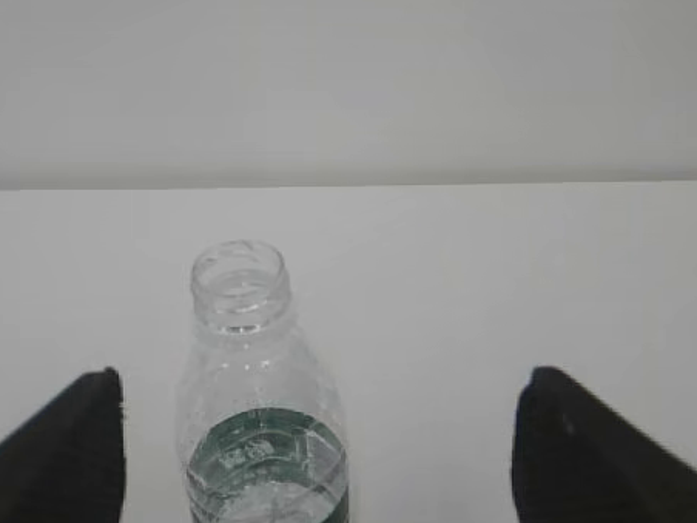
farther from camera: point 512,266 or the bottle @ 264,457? Point 512,266
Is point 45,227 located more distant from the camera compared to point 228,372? Yes
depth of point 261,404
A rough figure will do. Around 24 cm
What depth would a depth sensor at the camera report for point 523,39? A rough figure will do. Around 53 cm
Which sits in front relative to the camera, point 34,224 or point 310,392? Point 310,392
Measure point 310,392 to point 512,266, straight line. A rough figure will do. Around 26 cm
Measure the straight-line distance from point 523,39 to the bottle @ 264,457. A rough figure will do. Around 38 cm
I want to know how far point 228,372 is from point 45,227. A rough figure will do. Around 36 cm
